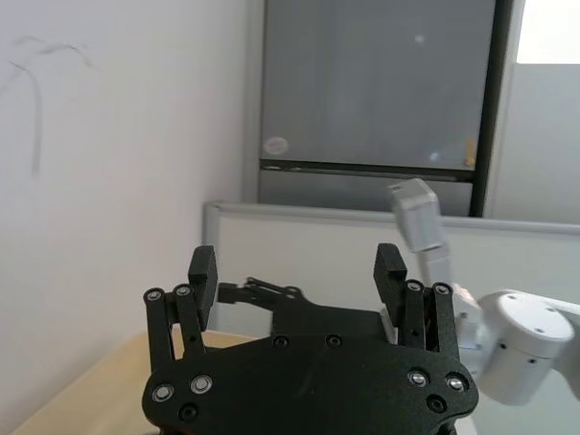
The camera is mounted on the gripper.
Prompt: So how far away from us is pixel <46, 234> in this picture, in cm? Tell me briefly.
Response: The range from the camera to pixel <46, 234> is 42.0 cm.

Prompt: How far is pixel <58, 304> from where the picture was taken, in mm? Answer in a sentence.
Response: From where the picture was taken, pixel <58, 304> is about 441 mm away.

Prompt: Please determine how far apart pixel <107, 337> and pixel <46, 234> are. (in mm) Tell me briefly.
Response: The estimated distance from pixel <46, 234> to pixel <107, 337> is 193 mm.

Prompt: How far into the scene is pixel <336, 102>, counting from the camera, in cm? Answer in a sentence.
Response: The estimated depth of pixel <336, 102> from the camera is 102.0 cm.

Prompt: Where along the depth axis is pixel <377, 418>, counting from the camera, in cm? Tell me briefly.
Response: Looking through the camera, pixel <377, 418> is about 9.1 cm away.

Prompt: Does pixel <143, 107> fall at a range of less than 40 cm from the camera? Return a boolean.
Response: False

